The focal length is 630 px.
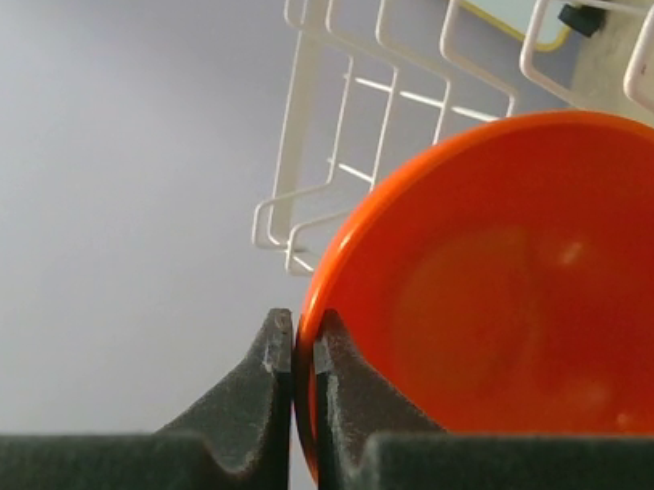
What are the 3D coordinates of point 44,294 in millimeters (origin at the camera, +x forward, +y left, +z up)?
(618, 282, -50)

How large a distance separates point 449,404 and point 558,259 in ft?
0.16

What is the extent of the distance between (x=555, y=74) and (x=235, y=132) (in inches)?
11.69

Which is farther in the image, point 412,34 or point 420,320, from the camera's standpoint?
point 412,34

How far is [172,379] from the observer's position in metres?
0.61

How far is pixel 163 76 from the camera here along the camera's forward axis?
1.997 ft

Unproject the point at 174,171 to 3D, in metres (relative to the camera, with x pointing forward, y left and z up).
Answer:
(0.609, 0.148, 0.071)

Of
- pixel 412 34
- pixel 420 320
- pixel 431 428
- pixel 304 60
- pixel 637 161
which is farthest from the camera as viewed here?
pixel 412 34

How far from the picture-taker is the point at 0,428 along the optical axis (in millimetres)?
622

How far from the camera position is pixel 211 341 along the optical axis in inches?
23.99

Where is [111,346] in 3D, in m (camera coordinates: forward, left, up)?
(0.615, 0.213, -0.100)

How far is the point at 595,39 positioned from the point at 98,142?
454 mm

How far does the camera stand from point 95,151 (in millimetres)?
613

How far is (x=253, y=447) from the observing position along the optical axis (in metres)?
0.07

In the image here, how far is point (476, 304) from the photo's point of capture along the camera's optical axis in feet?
0.57

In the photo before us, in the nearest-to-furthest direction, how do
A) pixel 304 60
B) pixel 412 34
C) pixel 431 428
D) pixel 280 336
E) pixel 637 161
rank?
1. pixel 431 428
2. pixel 280 336
3. pixel 637 161
4. pixel 304 60
5. pixel 412 34

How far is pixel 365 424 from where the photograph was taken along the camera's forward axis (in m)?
0.08

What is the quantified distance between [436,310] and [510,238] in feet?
0.09

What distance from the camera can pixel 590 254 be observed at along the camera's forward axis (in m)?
0.17

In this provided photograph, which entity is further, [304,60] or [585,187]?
[304,60]

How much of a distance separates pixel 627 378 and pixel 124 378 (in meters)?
0.53

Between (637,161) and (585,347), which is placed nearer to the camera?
(637,161)

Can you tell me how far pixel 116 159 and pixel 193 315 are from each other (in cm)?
17.0
